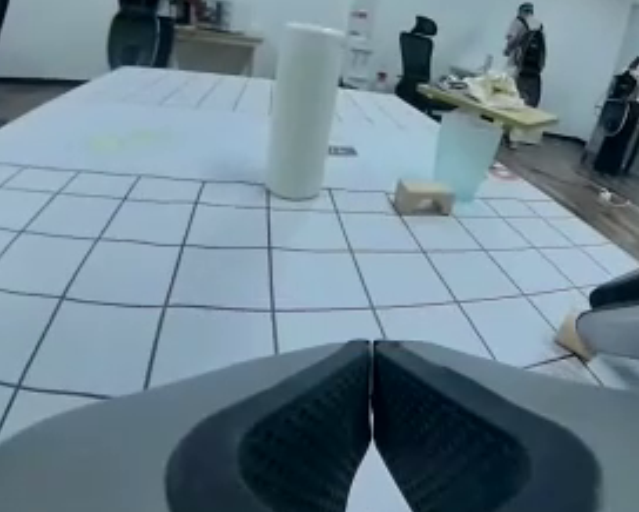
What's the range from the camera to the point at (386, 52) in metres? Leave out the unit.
3.40

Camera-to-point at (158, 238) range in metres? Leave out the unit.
0.28

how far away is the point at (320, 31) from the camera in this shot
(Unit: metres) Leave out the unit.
0.27

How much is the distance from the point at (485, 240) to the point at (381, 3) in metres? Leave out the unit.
3.81

